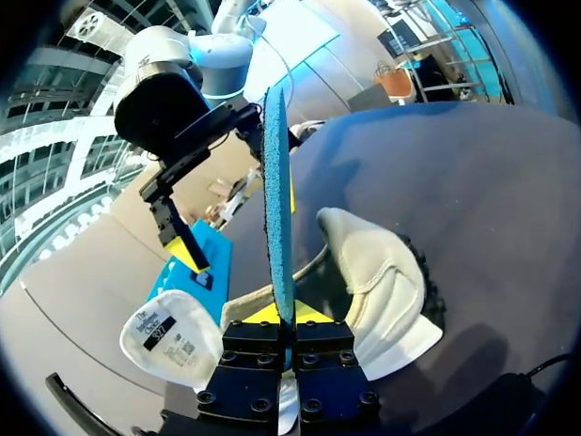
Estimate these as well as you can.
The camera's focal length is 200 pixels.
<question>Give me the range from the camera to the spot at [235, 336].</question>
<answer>68 mm.</answer>
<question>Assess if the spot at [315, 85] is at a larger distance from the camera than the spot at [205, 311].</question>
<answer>Yes.</answer>
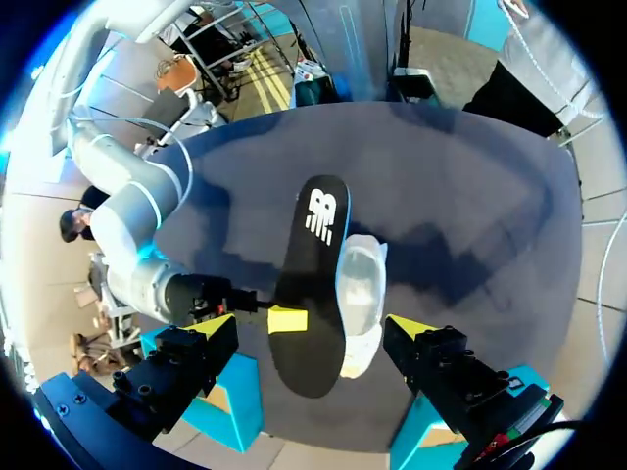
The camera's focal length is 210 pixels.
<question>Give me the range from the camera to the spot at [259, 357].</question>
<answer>455 mm.</answer>
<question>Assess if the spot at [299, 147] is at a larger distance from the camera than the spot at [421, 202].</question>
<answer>Yes.</answer>
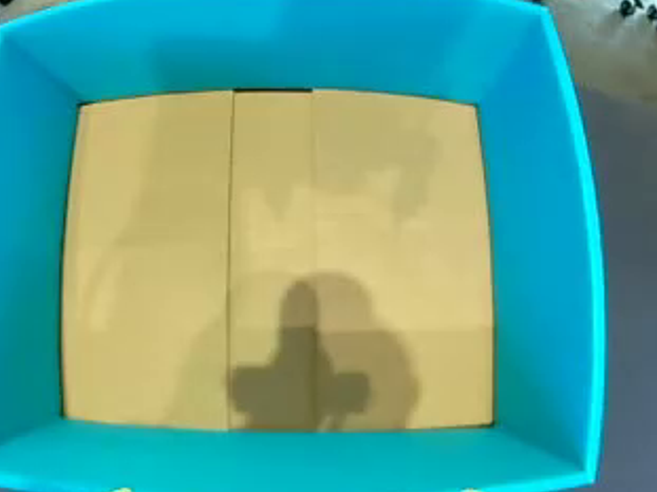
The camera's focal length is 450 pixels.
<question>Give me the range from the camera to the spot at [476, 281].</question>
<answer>349 mm.</answer>
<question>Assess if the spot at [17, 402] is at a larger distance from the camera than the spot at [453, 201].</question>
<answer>No.</answer>
